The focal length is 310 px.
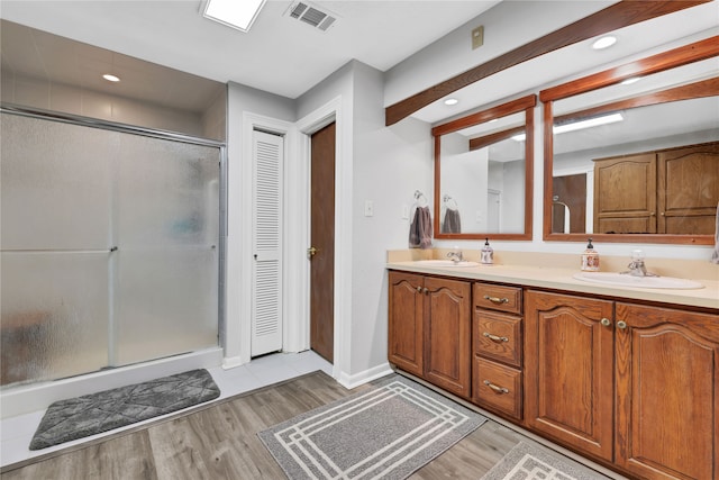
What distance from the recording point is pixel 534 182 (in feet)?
6.87

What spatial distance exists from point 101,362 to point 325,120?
2407mm

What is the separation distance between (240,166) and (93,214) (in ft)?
3.41

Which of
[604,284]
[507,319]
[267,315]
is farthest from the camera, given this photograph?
[267,315]

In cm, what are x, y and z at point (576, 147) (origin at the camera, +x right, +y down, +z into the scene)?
(136, -57, 191)

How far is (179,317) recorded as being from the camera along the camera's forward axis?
241 centimetres

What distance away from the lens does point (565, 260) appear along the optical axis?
191 centimetres

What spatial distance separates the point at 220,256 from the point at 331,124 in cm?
146

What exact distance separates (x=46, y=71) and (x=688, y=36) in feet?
11.9

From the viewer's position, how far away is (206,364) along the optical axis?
248 cm

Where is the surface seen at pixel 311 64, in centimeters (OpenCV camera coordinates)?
(-36, -131, 228)

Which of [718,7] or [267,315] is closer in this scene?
[718,7]

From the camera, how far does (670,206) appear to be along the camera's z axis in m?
1.60

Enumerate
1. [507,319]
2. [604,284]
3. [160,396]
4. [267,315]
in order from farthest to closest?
[267,315], [160,396], [507,319], [604,284]

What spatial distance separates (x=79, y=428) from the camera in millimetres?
1658

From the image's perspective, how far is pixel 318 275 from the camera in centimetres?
280

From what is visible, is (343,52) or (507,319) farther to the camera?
(343,52)

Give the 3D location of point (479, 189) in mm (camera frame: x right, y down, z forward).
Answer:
(964, -407, 2465)

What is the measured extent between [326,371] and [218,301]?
1.08 m

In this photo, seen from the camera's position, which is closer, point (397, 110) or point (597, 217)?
point (597, 217)

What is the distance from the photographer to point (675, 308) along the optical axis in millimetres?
1161

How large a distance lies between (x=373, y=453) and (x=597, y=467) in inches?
40.4

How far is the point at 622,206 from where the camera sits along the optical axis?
5.75ft
